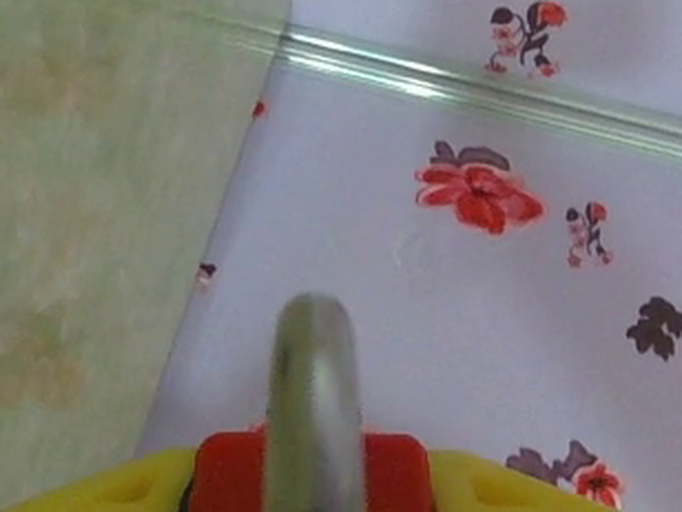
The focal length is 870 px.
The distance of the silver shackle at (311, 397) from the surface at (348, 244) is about 716 millimetres.
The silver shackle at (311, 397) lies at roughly 64 millimetres from the camera.
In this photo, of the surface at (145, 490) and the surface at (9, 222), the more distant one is the surface at (9, 222).
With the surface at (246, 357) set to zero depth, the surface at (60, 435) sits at -296 millimetres.
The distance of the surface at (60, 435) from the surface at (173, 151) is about 173 millimetres.
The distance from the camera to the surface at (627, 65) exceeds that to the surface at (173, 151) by 264 millimetres.
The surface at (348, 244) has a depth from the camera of 779 millimetres.
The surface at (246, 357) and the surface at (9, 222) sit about 445 millimetres from each other.
